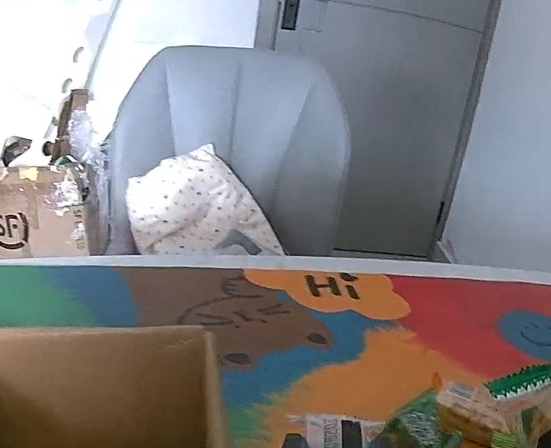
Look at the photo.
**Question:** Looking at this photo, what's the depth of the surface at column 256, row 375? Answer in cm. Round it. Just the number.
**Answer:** 39

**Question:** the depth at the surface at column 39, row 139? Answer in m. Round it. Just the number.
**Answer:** 1.66

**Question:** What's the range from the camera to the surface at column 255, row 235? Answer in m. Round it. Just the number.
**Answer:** 1.04

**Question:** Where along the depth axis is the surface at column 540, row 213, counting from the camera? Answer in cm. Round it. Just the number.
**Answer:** 146

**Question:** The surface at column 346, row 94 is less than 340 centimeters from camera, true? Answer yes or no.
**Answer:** Yes

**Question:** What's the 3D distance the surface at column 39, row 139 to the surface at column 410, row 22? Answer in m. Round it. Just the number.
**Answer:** 1.39

